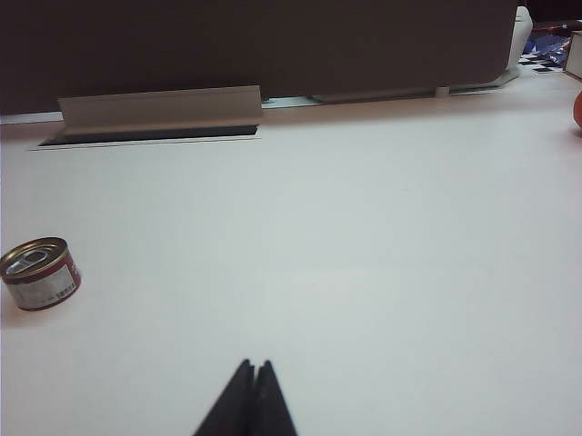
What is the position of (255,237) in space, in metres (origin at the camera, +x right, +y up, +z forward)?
(-0.040, -0.021, 0.410)

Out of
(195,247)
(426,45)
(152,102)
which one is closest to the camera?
(195,247)

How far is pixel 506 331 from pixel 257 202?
281mm

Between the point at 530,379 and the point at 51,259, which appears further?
the point at 51,259

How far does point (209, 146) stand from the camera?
2.076 ft

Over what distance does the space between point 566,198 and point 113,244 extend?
46.4 cm

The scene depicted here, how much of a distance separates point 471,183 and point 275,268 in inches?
9.94

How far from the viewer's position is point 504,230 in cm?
38.7

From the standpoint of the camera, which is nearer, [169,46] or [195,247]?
[195,247]

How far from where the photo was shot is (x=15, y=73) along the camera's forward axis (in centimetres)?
75.6

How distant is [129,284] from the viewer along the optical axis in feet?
1.189

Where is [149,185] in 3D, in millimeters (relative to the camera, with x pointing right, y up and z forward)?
(-188, 40, 532)

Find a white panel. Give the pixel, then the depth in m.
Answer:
(318,218), 0.431 m

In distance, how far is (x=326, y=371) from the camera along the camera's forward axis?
0.269m

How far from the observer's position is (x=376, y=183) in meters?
0.488

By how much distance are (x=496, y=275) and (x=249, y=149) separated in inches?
15.32

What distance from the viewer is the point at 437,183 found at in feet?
1.554

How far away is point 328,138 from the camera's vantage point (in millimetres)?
622
